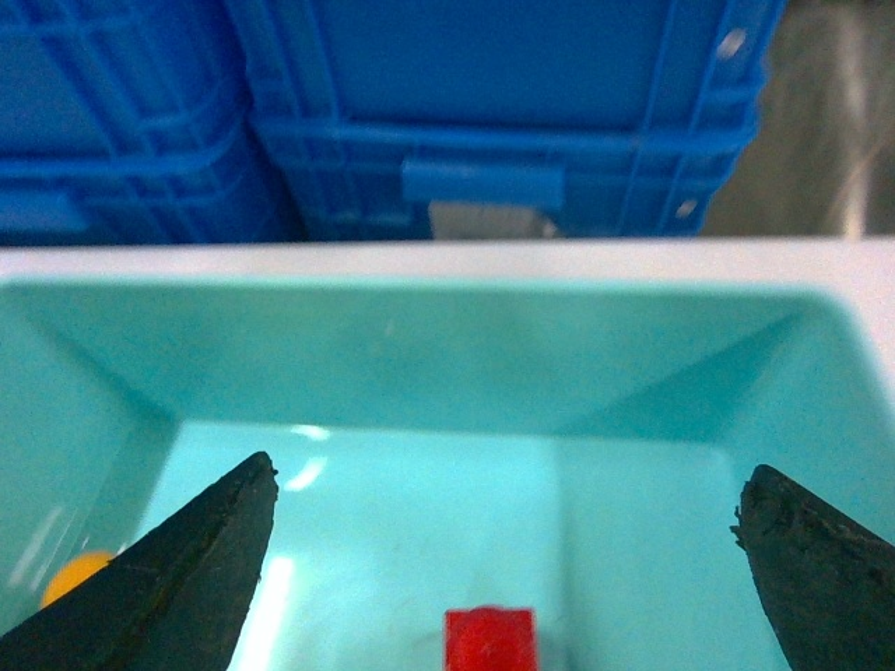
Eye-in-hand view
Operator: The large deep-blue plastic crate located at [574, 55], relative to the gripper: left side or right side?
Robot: right
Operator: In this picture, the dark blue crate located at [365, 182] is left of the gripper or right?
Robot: left
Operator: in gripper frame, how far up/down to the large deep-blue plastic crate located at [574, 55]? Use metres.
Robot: 0.057 up
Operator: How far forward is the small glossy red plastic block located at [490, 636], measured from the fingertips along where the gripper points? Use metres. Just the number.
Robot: 0.038
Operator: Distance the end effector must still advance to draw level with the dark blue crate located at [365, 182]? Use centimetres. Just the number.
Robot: 31.4
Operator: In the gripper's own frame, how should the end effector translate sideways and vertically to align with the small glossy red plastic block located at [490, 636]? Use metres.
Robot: 0.001 to the right / 0.108 down
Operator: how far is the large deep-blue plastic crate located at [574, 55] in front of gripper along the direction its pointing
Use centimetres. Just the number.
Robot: 26.9
